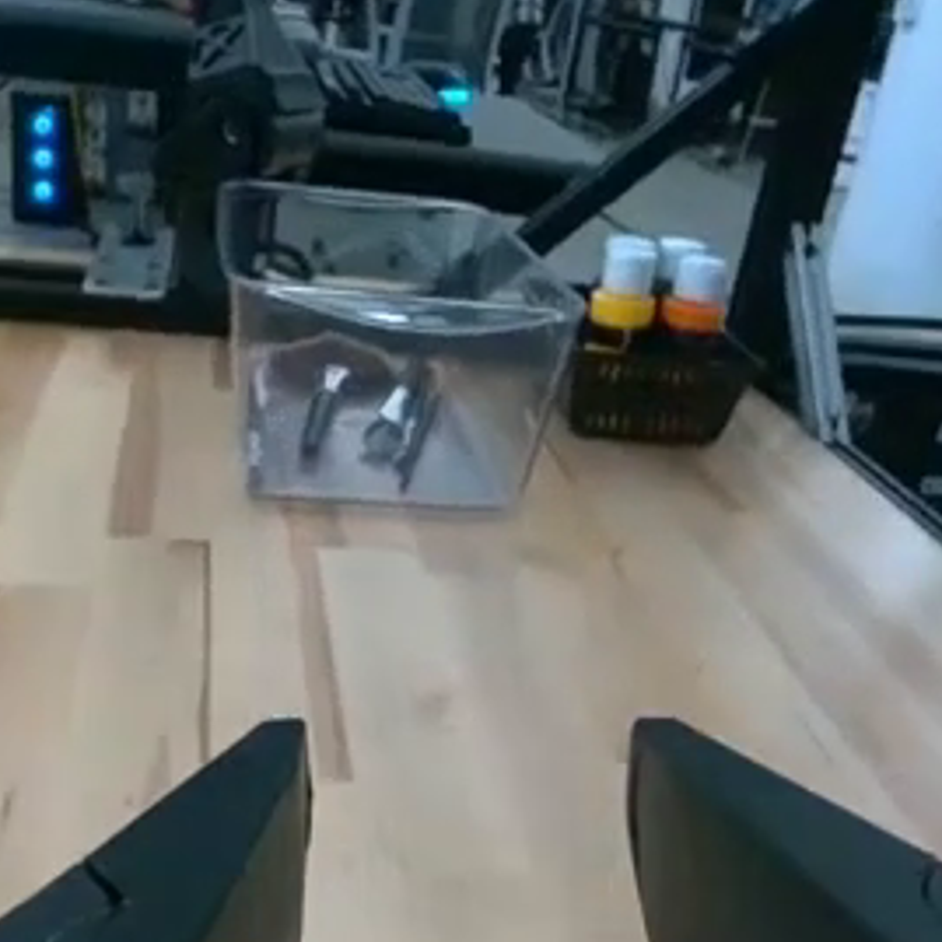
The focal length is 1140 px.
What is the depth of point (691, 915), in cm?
9.0
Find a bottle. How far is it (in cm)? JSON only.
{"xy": [621, 306], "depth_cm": 61.1}
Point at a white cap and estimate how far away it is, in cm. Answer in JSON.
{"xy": [705, 278], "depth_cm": 60.9}
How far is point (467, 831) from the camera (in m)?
0.331
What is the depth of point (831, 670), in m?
0.439
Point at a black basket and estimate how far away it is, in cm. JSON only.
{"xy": [660, 390], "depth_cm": 62.1}
